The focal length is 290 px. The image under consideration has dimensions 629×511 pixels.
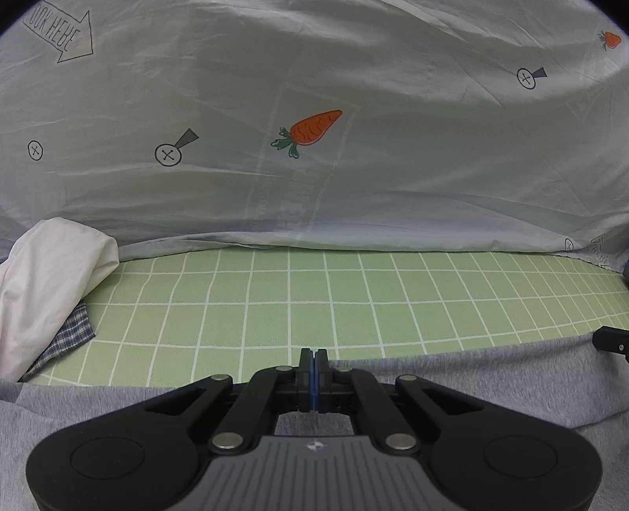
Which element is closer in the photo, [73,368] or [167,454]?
[167,454]

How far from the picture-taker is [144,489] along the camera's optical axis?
39 mm

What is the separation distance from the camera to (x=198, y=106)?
0.697 feet

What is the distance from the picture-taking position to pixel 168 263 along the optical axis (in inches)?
11.72

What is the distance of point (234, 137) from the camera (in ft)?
0.807

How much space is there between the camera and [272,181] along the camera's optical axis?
11.41 inches

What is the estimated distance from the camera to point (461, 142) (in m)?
0.277

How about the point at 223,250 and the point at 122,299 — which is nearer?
the point at 122,299

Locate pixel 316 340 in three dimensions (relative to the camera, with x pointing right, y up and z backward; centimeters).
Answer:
(0.2, -4.5, -24.1)

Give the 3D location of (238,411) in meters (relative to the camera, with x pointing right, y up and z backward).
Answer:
(-0.020, -0.034, -0.073)

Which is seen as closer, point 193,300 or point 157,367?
point 157,367

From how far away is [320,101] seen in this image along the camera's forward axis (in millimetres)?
235

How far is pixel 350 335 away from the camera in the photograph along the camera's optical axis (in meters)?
0.247

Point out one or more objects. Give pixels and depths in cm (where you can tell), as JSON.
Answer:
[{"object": "soft grey knit garment", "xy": [452, 385]}, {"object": "green white-gridded bed sheet", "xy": [315, 299], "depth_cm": 27.3}]

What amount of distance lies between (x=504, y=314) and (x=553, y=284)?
0.464 feet

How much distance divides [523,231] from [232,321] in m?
0.413

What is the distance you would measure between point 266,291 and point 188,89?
20.5 cm

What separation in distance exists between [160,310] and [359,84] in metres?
0.284
